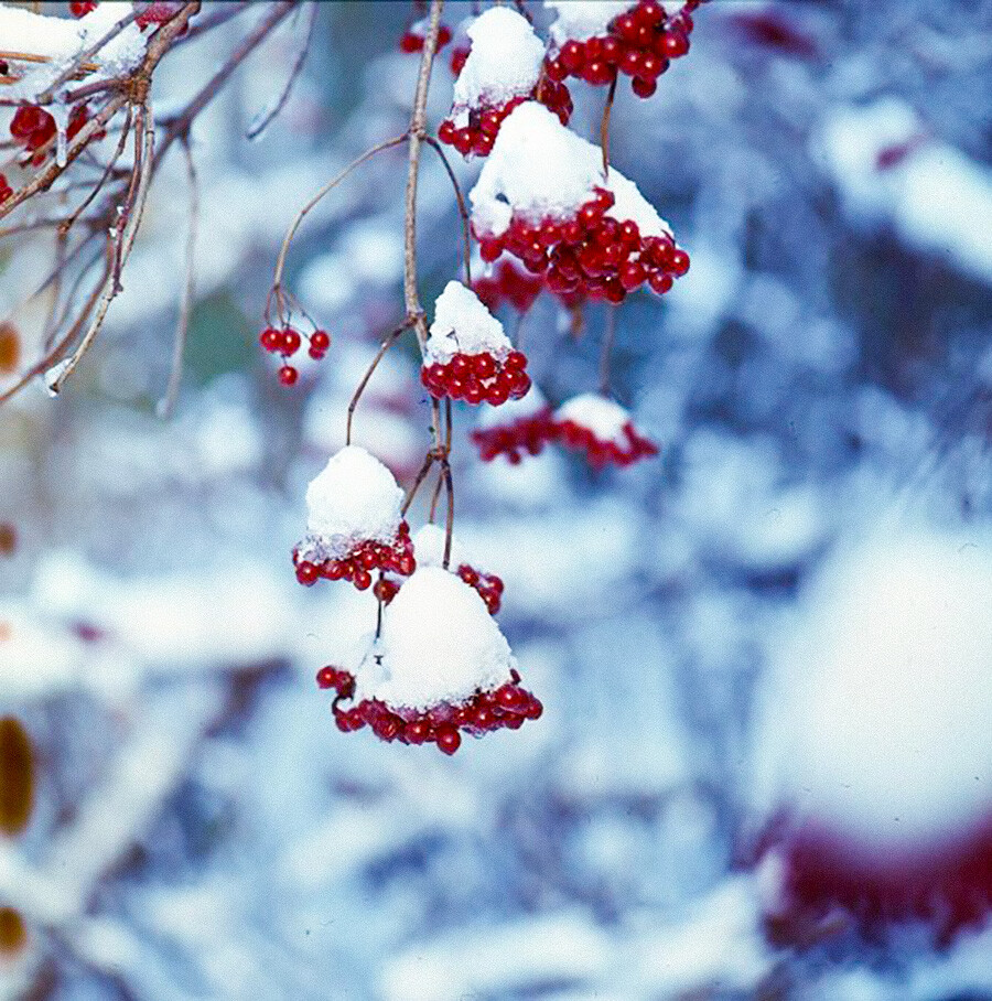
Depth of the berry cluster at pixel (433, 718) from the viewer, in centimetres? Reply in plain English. The z-distance from the camera to the berry cluster at pixel (433, 718) is 61.7 centimetres.
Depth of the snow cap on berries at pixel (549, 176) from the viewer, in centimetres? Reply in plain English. The z-distance from the camera to the snow cap on berries at pixel (549, 176) is 56.7 centimetres.
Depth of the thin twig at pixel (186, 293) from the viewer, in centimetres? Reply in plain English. The z-distance from the camera to the thin twig at pixel (186, 293) is 74.3 centimetres.
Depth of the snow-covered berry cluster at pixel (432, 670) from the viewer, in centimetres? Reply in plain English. The z-distance from the camera to the snow-covered berry cluster at pixel (432, 670) is 61.1 centimetres.
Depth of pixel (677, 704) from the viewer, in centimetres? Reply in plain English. The z-distance from the camera to pixel (677, 704) is 91.8 centimetres.
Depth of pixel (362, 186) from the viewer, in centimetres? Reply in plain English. The z-distance from the camera to pixel (362, 186) is 99.1 centimetres.
